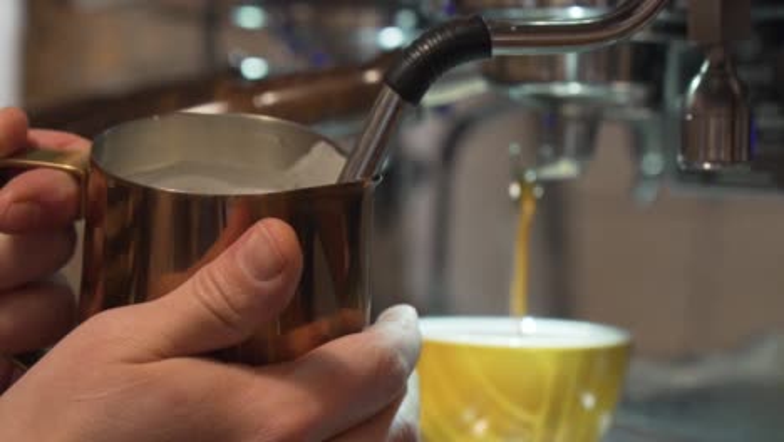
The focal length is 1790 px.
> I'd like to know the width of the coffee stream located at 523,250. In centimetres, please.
0.6 centimetres
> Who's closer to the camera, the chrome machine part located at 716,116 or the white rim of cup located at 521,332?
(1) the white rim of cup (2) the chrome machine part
(2)
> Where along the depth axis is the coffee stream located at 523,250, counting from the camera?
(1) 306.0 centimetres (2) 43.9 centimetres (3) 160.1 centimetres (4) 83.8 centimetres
(4)
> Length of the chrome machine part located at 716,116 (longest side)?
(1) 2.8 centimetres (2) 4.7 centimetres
(2)
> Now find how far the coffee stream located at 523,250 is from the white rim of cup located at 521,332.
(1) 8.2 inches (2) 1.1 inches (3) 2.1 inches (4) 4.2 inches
(3)
